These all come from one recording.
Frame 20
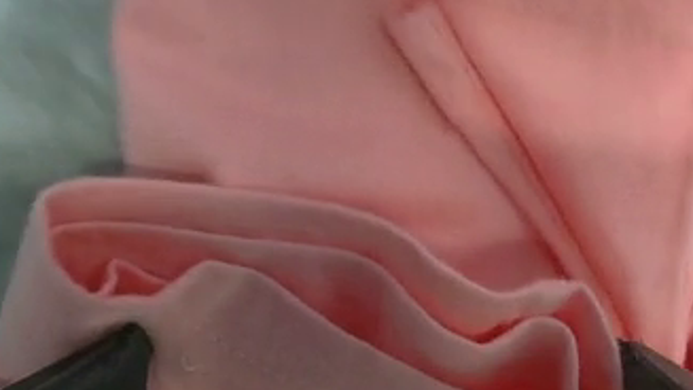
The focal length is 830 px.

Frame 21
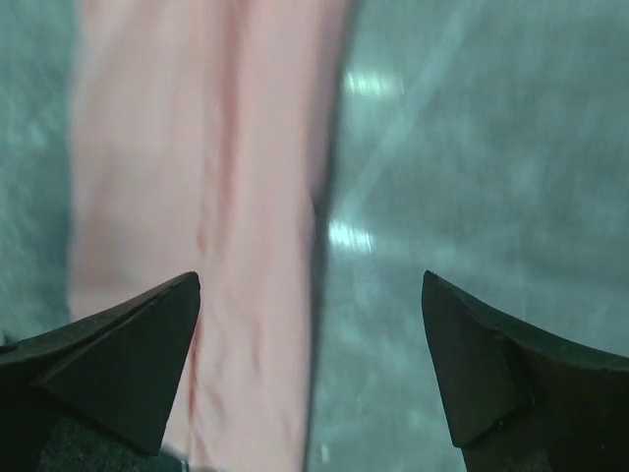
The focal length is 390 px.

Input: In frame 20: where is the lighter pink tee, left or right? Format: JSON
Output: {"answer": "right"}
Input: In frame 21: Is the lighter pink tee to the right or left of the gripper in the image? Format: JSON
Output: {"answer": "left"}
